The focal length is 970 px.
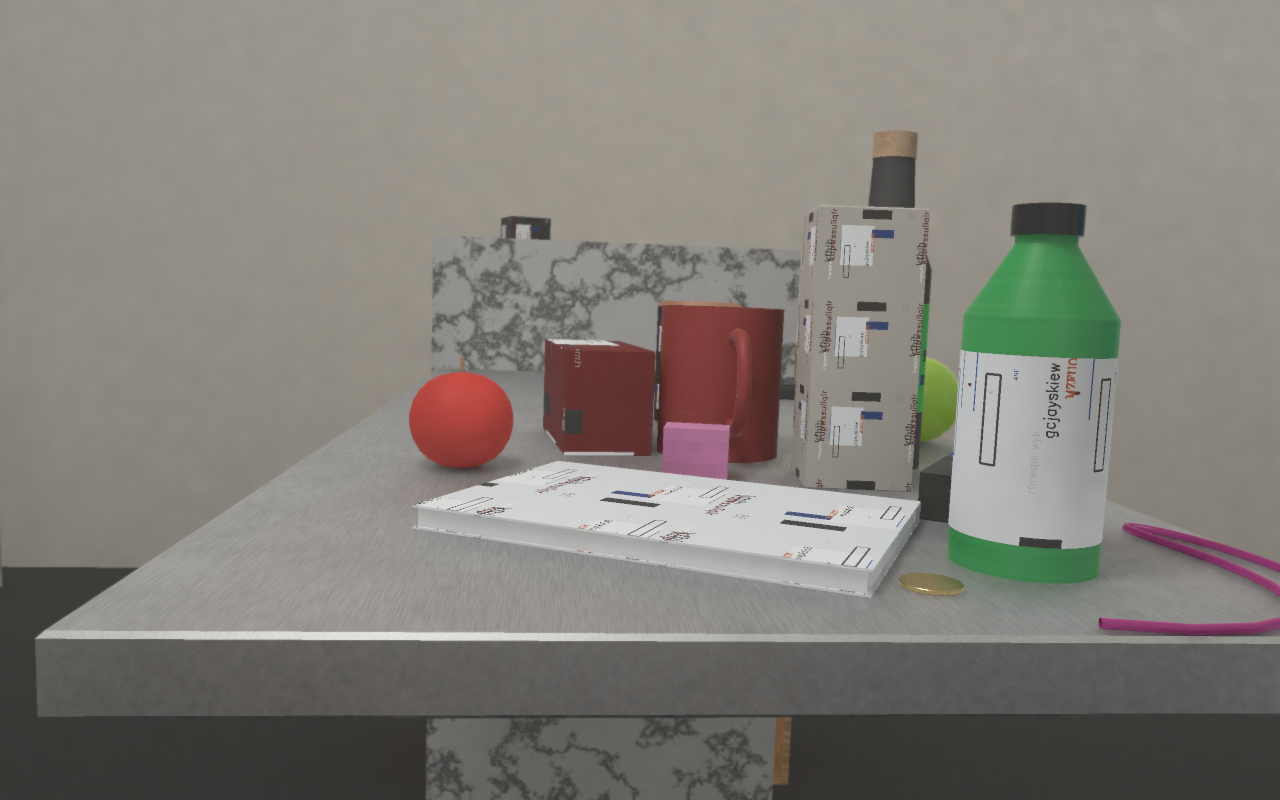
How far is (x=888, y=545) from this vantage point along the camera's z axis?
1.369 ft

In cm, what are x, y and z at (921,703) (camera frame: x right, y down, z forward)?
(9.8, 10.6, 34.0)

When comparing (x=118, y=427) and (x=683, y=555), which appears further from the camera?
(x=118, y=427)

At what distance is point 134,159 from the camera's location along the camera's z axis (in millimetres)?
2985

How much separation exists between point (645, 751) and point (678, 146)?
7.088 feet

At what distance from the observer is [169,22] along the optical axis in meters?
2.952

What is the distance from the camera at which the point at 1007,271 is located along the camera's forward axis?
1.374ft

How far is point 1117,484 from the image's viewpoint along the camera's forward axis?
3.438 meters

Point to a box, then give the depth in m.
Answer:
(599, 397), 0.683 m

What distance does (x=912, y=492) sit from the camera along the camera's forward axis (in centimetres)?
59.6

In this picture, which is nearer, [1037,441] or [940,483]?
[1037,441]

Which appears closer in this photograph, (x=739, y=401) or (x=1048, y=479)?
(x=1048, y=479)

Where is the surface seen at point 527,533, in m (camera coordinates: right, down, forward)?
(-0.051, 0.060, 0.440)

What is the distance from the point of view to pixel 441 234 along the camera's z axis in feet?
10.184

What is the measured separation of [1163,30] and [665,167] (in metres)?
1.752

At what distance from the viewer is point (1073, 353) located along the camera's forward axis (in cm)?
39.8

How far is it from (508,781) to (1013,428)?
123.9cm

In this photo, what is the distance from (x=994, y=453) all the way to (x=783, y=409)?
1.994 feet
